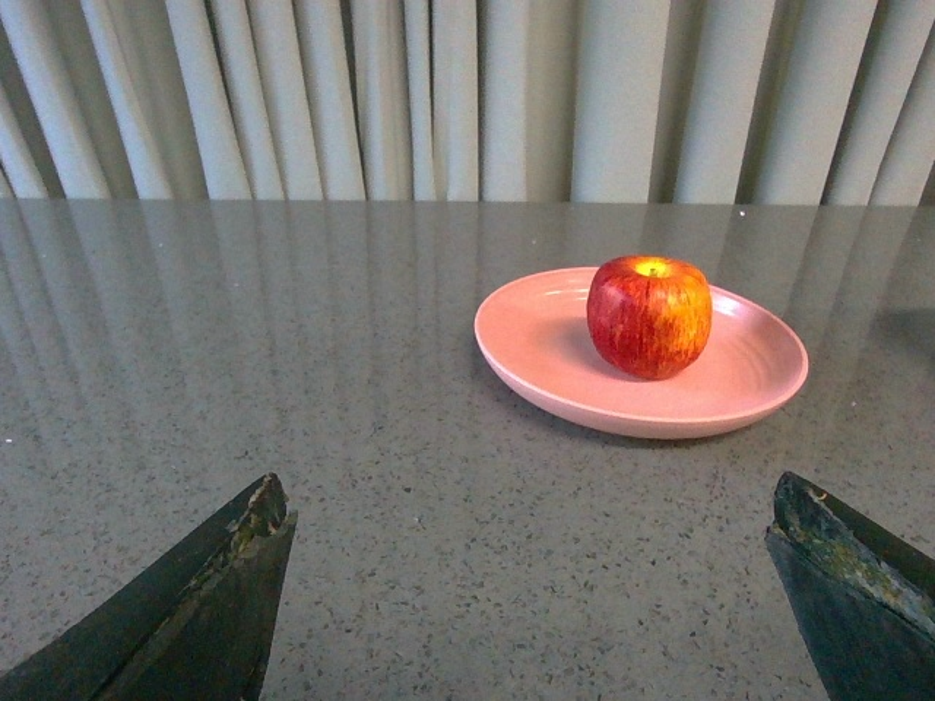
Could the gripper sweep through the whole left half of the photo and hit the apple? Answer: no
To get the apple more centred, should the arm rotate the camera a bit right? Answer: yes
